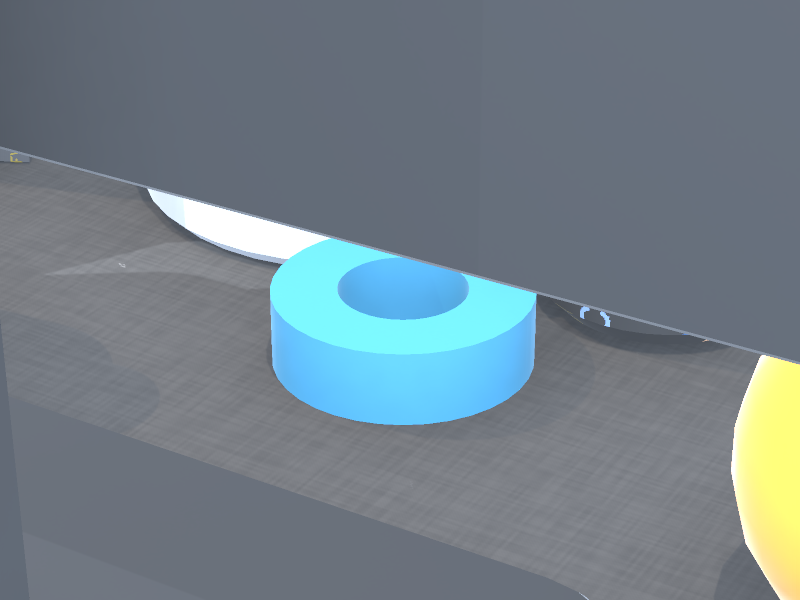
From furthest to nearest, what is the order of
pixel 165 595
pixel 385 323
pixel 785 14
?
pixel 385 323 → pixel 165 595 → pixel 785 14

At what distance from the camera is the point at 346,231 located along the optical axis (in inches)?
11.72

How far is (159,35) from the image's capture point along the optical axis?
0.30m

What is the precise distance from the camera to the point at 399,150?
287 mm

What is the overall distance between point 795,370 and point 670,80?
14.2 centimetres

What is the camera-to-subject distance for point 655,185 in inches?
10.56

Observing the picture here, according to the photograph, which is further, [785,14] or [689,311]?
[689,311]

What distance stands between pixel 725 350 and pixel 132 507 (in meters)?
0.16

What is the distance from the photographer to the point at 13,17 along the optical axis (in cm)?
31.3

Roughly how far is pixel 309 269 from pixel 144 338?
0.150ft

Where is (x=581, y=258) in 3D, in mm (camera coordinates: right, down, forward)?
(24, -5, 279)

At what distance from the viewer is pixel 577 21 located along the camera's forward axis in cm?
26.4

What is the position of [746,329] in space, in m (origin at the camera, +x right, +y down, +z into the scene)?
(0.044, 0.004, 0.270)

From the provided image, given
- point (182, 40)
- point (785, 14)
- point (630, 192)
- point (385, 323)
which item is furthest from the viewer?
point (385, 323)

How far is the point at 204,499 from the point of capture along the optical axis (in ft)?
1.47

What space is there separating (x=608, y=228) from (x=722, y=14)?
0.04 metres

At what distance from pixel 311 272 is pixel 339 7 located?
0.24 meters

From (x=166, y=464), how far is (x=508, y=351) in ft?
0.29

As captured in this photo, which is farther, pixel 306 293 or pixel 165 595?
pixel 306 293

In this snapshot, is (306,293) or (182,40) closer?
(182,40)

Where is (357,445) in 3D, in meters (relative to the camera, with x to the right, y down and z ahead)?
(-0.010, 0.033, 0.485)

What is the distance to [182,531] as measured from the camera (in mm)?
438

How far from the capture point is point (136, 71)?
12.02 inches
